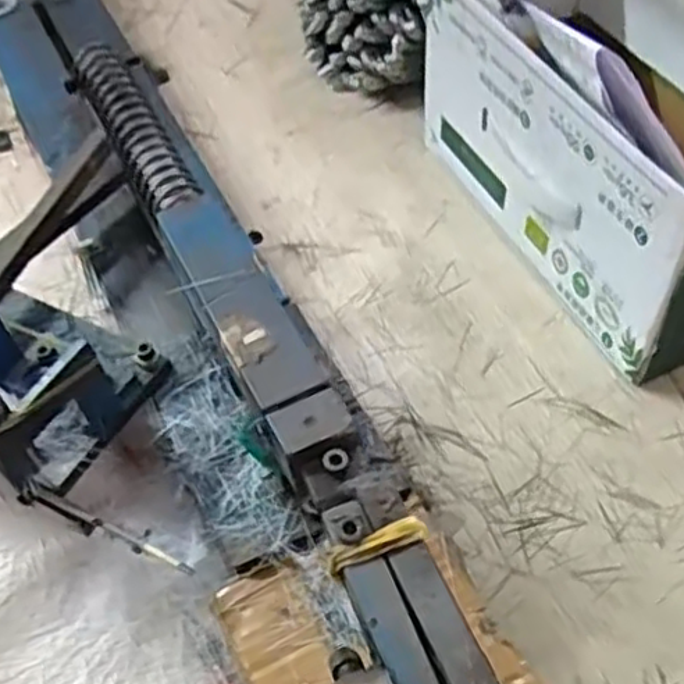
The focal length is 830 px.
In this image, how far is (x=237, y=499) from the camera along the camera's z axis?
1.394 feet

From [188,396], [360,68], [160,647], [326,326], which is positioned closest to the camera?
[160,647]

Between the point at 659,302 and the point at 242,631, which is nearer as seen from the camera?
the point at 242,631

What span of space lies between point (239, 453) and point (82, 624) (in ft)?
0.42

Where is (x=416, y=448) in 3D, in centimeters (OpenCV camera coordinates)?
(4.5, 6.6, 50.2)

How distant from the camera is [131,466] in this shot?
19.91 inches

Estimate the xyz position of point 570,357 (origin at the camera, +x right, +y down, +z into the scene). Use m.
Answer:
(0.146, 0.012, 0.534)

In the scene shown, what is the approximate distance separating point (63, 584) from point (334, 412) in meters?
0.22

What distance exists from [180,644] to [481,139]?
15.07 inches

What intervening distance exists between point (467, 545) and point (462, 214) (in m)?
0.27

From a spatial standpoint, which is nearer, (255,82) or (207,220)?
(207,220)

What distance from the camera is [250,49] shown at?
777 millimetres

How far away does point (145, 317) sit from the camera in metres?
0.53

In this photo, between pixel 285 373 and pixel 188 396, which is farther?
pixel 188 396

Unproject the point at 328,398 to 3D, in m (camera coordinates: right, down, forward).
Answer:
(-0.005, 0.024, 0.336)

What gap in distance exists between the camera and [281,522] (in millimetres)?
415

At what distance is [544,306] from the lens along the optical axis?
568mm

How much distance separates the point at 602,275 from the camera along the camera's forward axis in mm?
512

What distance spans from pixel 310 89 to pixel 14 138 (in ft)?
0.81

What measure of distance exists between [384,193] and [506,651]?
37.3 centimetres

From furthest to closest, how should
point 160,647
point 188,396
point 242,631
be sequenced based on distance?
1. point 188,396
2. point 160,647
3. point 242,631

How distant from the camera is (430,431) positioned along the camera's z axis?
1.672 feet

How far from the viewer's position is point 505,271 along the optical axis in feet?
1.95
